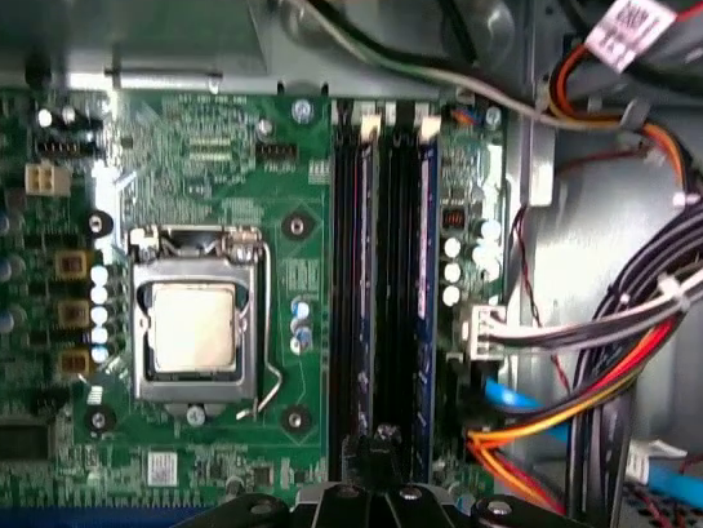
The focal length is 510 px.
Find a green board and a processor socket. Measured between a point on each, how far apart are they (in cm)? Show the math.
Green board: at (225, 159), depth ≈ 19.3 cm
Processor socket: at (191, 328), depth ≈ 19.0 cm
Difference across the image ≈ 6.5 cm
Depth difference = 19.3 - 19.0 = 0.3 cm
Distance = √(difference across the image² + depth difference²) = √(6.5² + 0.3²) = 6.5 cm
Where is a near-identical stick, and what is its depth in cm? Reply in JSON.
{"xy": [428, 275], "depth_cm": 18.0}
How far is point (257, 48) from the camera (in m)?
0.169
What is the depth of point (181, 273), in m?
0.190
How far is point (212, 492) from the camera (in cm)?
20.0
